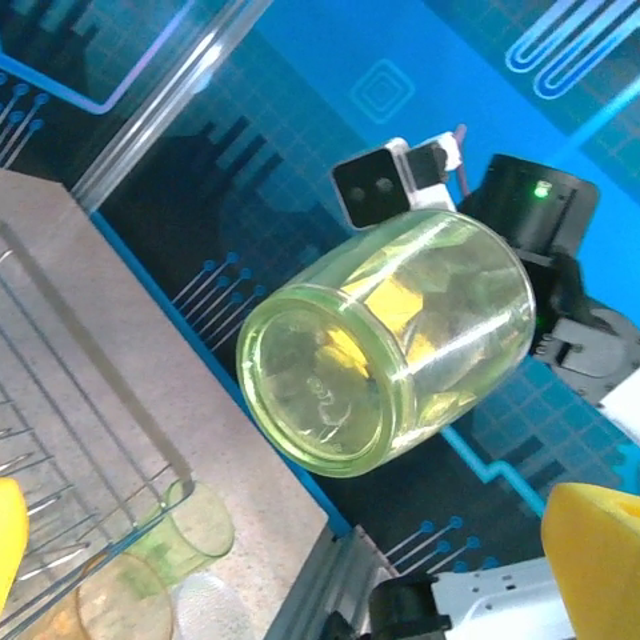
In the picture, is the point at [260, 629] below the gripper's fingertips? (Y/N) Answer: Y.
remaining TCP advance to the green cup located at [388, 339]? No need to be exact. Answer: The green cup located at [388, 339] is 6 cm ahead.
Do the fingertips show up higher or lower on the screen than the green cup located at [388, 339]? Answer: The fingertips are lower in the photo.
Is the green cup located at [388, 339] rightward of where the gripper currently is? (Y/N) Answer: Y
